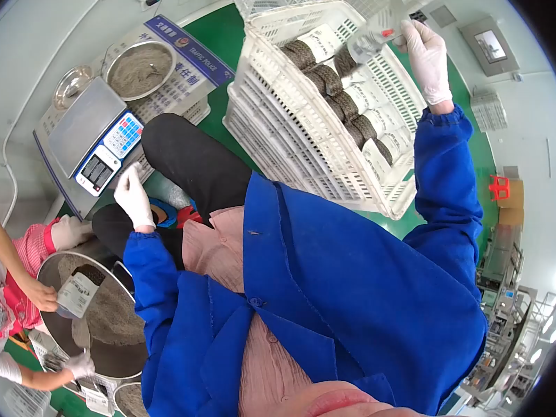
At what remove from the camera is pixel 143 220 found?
375mm

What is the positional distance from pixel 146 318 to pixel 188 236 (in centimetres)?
22.5

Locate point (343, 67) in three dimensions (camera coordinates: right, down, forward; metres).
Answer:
(0.136, -0.275, 0.339)

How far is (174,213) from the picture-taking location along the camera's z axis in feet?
3.053

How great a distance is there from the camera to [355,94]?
0.630 m

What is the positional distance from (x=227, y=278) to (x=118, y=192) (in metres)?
0.291

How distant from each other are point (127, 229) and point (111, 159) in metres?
0.248

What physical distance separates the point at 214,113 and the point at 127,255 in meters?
0.865

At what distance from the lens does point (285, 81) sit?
1.407 ft

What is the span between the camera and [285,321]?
200 mm

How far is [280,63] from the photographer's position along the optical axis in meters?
0.386

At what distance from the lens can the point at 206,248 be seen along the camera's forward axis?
18.71 inches

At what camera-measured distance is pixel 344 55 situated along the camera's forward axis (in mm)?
321

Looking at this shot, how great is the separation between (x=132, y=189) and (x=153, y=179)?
24.86 inches

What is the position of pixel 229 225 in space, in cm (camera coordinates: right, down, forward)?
(-9.9, 3.6, 43.0)

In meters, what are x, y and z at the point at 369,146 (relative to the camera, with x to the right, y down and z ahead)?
(0.307, -0.204, 0.639)

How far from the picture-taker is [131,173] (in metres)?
0.373

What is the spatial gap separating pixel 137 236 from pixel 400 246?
460 mm
